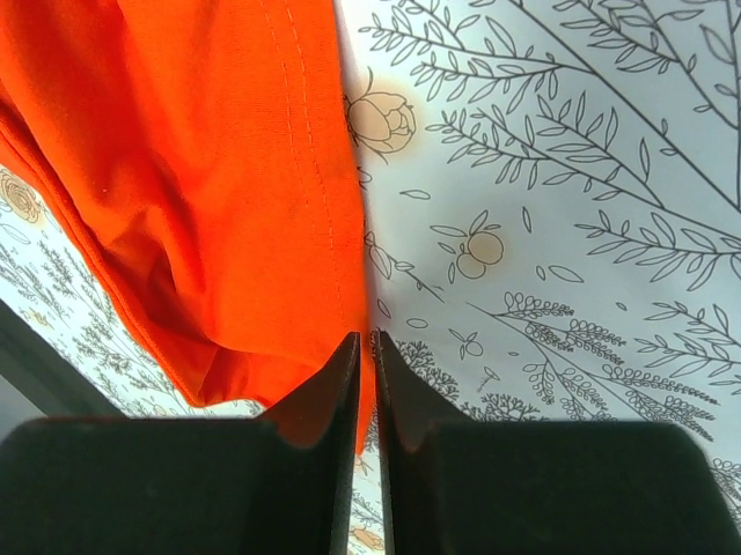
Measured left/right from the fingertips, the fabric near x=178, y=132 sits 6 centimeters left.
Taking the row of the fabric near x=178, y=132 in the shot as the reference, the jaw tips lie below it.
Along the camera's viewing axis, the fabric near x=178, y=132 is 14 centimeters out.
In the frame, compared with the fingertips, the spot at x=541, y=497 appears lower.
